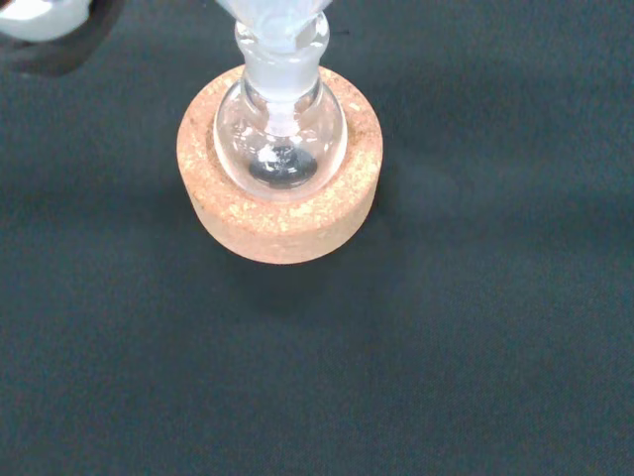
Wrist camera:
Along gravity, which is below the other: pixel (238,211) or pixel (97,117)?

It's pixel (97,117).

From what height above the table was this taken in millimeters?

It's 224 millimeters up.

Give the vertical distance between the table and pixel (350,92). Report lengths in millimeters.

Its height is 29 millimeters.

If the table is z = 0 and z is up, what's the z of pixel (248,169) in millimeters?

It's 35 millimeters up.

